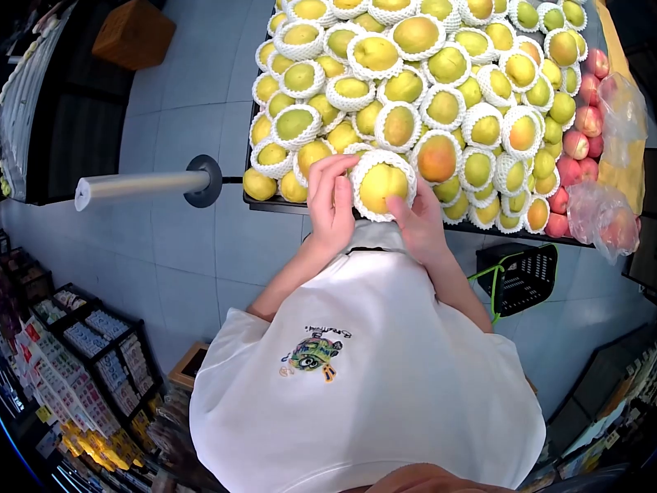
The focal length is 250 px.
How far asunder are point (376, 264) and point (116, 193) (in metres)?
2.140

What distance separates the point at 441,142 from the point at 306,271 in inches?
12.14

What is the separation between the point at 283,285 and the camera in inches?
15.78

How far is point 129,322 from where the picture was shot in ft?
5.511

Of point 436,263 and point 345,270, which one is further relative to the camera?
point 345,270

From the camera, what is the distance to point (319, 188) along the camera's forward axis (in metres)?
0.316

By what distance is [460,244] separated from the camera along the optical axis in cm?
129.2

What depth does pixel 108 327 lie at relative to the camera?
1.512 meters

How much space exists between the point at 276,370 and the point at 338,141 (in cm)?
39.6

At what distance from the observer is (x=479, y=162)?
0.384 metres

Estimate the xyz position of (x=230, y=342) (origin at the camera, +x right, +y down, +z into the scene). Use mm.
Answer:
(-126, 125, 294)

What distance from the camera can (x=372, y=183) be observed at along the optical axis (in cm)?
31.0

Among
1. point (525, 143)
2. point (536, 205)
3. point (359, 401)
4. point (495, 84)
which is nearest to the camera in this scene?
point (359, 401)

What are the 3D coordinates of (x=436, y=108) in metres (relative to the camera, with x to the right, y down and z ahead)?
(0.185, -0.234, 0.356)

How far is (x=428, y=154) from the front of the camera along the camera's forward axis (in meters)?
0.375

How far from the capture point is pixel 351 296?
357mm

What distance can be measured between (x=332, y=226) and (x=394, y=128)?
0.198m

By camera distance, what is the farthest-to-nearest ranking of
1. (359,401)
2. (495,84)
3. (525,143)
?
(525,143) → (495,84) → (359,401)

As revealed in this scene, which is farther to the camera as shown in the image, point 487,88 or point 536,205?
point 536,205

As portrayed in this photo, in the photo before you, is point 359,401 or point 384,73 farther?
point 384,73

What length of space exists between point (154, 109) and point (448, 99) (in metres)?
1.976

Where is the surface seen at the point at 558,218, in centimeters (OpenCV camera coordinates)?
(59.4, -6.0, 44.7)

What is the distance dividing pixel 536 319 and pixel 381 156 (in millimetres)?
2197
